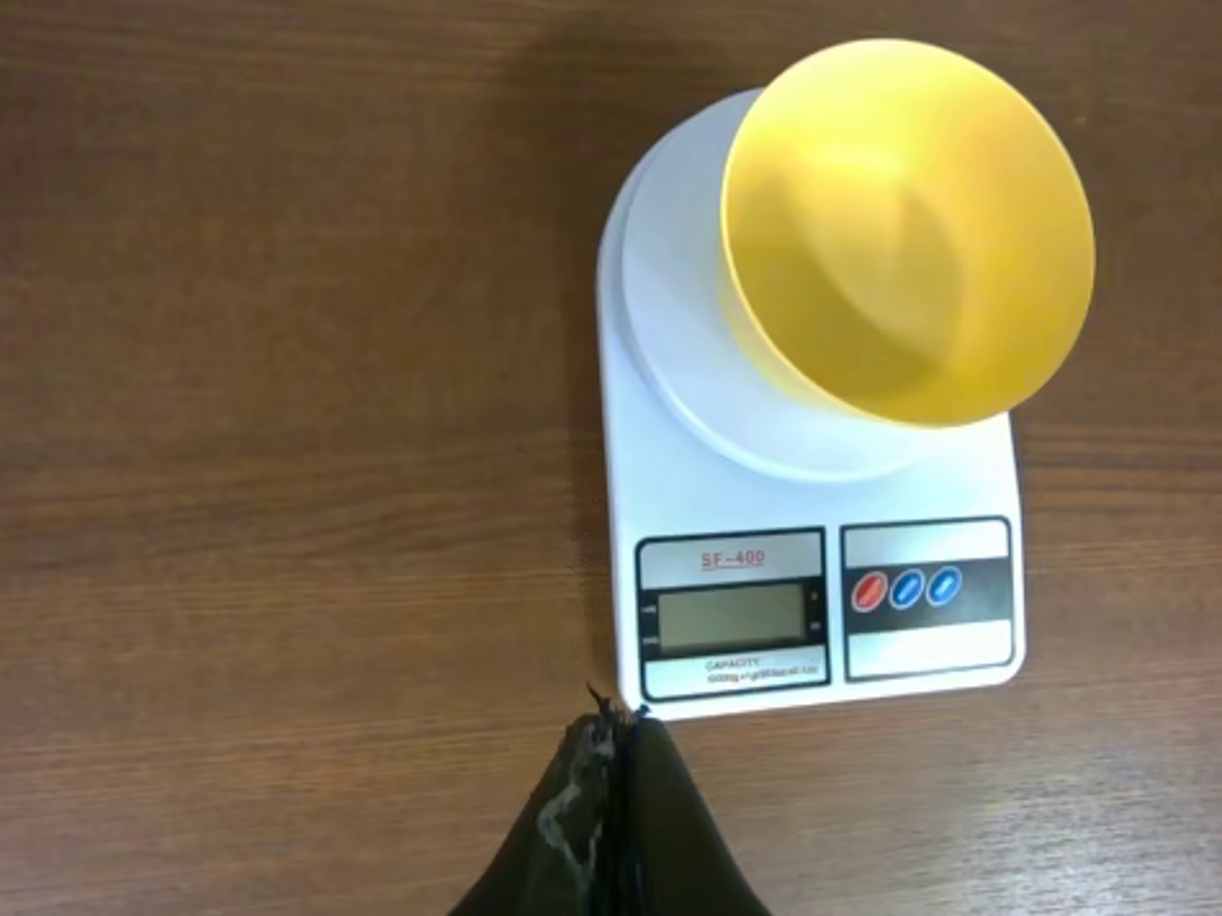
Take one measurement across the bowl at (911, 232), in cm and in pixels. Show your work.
True size ~ 11.5 cm
Edge pixels: (721, 232), (1092, 232)
Size in the image = 1092 - 721 = 371 px
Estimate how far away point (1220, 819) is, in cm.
33.4
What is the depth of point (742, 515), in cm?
28.9
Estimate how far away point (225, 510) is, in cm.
27.8
